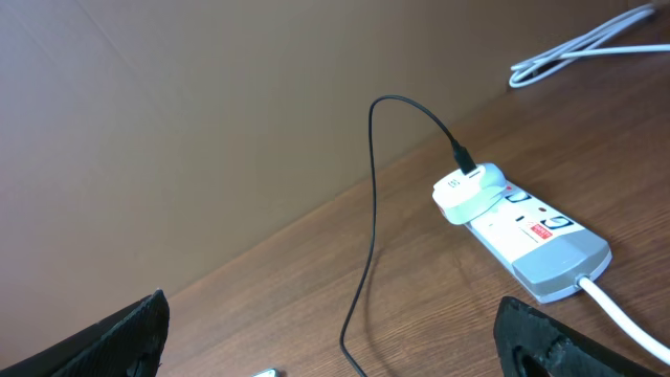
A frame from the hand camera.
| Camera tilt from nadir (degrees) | 69 deg |
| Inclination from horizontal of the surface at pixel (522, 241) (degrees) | 4 deg |
